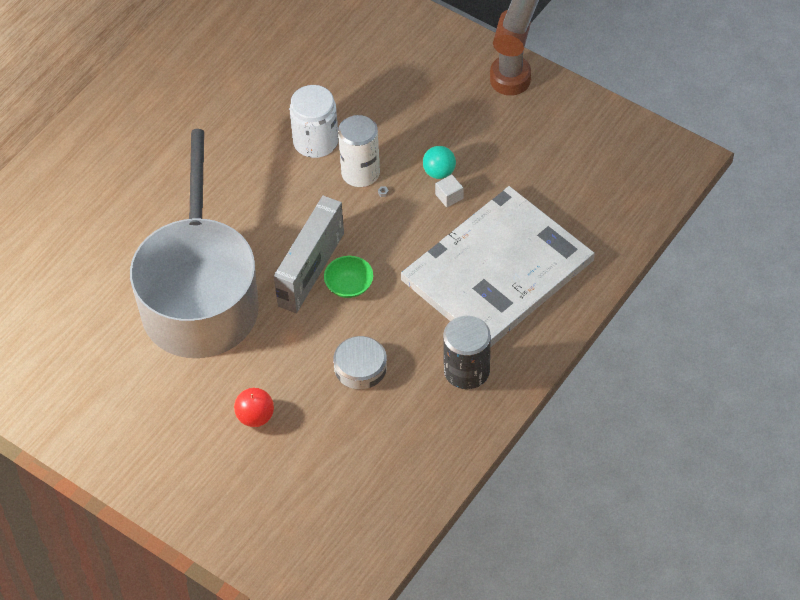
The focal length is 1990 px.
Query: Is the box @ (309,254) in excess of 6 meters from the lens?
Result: no
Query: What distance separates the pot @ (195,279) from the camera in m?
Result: 3.3 meters
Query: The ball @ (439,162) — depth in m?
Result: 3.4 meters
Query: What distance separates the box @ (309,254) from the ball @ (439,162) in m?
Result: 0.3 meters
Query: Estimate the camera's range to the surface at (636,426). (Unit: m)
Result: 4.2 meters
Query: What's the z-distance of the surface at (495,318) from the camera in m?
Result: 3.2 meters
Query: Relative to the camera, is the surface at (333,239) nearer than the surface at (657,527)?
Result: yes
